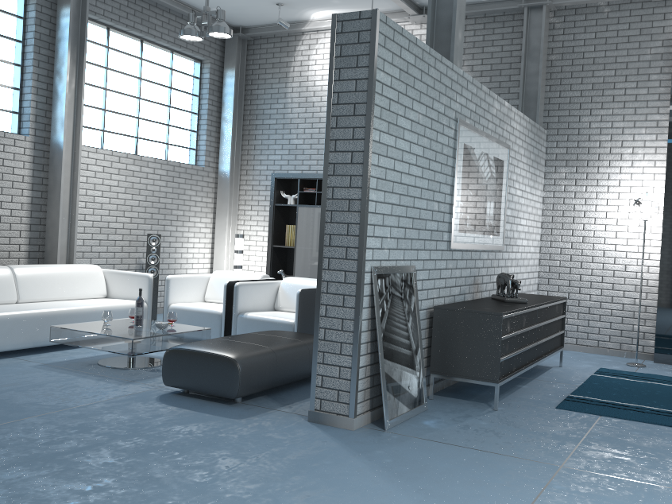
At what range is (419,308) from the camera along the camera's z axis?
4.85m

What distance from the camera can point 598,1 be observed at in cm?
763

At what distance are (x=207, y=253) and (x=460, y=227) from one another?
5281mm

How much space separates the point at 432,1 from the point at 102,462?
4.08m

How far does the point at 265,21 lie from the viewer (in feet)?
31.5

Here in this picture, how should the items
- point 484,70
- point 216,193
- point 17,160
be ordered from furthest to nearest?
point 216,193 → point 484,70 → point 17,160

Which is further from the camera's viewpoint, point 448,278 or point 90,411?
point 448,278

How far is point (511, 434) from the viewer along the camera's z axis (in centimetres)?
429

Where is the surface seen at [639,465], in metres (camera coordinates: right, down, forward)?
(1.65, 1.16, 3.79)

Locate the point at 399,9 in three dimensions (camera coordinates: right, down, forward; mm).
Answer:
(796, -3008, 8719)

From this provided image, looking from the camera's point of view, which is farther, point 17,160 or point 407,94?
point 17,160

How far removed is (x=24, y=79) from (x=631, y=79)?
6.52 meters

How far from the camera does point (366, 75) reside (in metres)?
4.18

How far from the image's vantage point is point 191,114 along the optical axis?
9.87 m

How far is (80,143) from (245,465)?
526 cm

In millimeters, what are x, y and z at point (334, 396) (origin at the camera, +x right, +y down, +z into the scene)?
(-6, 871, 4267)

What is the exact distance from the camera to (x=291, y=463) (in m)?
3.54

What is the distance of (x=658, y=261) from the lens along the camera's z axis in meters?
7.48

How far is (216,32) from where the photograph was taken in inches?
281

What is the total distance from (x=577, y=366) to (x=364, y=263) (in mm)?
3667

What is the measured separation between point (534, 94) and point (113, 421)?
232 inches

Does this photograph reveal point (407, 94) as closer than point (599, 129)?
Yes

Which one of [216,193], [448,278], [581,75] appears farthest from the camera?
[216,193]
